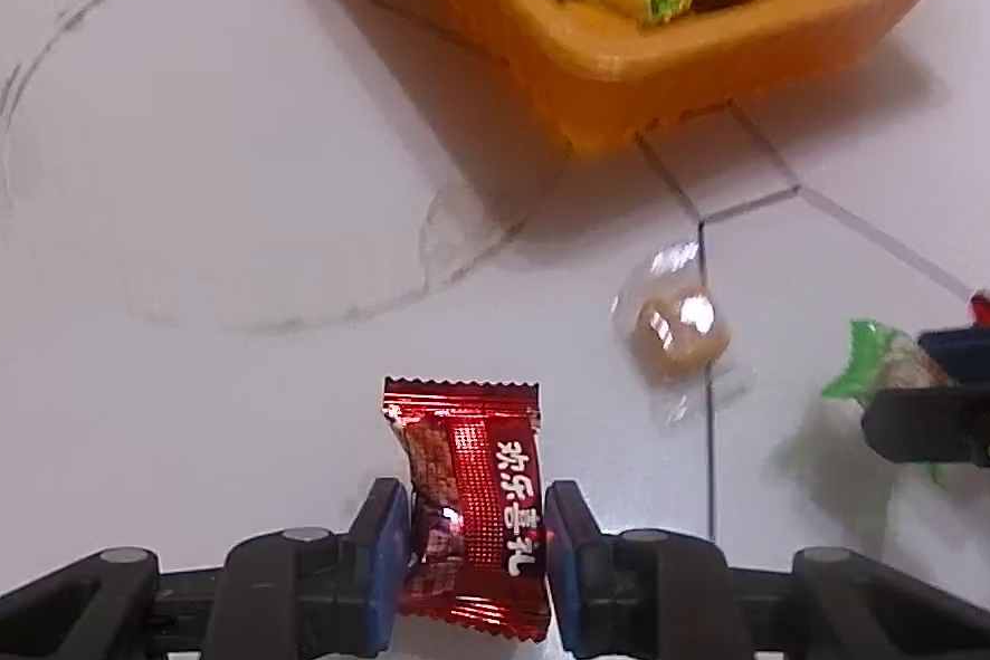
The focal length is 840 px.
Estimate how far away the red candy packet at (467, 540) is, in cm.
17.0
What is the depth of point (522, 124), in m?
0.285
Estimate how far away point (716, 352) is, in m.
0.225
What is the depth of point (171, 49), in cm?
29.8
